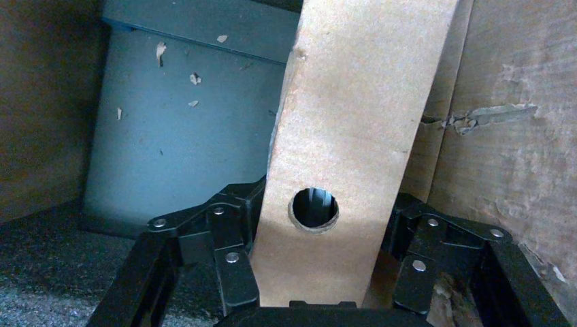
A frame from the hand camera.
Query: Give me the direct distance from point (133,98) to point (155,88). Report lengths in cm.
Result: 2.0 centimetres.
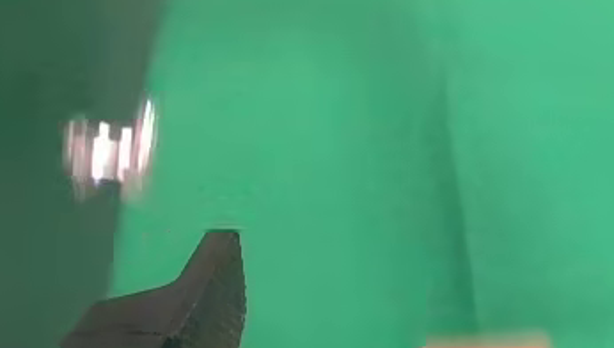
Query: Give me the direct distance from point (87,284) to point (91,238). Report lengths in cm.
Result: 4.1 centimetres.
